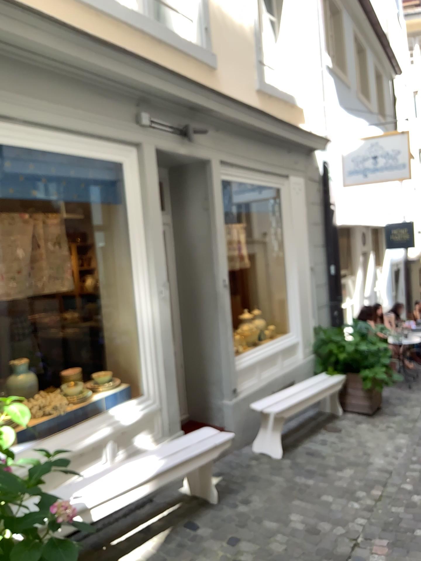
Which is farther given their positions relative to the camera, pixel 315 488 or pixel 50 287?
pixel 315 488

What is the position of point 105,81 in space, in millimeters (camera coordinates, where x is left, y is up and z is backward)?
(715, 1334, -3215)

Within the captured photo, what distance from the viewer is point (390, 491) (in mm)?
3662

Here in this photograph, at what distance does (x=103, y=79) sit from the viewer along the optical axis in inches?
125

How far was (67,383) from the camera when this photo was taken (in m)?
3.49

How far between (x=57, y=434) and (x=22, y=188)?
5.03ft

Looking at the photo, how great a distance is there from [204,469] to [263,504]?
0.51 m

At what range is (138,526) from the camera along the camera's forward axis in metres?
3.01

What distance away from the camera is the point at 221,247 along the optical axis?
14.5ft

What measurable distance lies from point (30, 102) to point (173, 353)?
2616 millimetres

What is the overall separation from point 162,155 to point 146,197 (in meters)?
0.50

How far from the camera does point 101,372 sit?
12.4 feet

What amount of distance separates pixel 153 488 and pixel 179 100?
2850 millimetres

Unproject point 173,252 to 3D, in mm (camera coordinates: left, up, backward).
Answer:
(375, 264, -4688)

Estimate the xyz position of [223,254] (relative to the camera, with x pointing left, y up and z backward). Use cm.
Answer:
(-11, 23, -444)

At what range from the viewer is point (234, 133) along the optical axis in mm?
4723

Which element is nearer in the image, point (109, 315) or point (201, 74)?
point (109, 315)

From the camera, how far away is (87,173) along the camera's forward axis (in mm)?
3369

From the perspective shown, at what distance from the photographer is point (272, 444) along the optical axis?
429 cm

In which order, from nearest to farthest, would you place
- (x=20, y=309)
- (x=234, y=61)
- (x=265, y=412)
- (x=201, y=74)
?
(x=20, y=309), (x=201, y=74), (x=265, y=412), (x=234, y=61)

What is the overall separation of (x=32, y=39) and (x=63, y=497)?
93.6 inches

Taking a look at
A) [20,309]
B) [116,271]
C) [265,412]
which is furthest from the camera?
[265,412]
